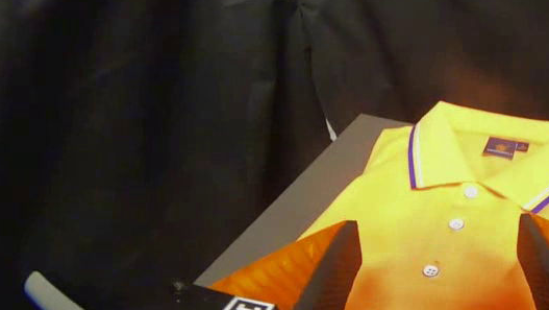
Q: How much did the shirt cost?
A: The photo can't tell us what the shirt cost.
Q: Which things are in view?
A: Shirt, grey surface, black cloth, gripper fingers
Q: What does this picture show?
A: A yellow collared shirt with white buttons lies on a grey surface in front of black cloth, with orange and black gripper fingers at the bottom edge.
Q: Which of these two is further from the camera: the black cloth wall seen at [179, 15], the small dark neck label seen at [499, 148]?
A: the black cloth wall
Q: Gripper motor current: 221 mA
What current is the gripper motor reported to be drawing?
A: The gripper motor is reported to be drawing 221 mA.
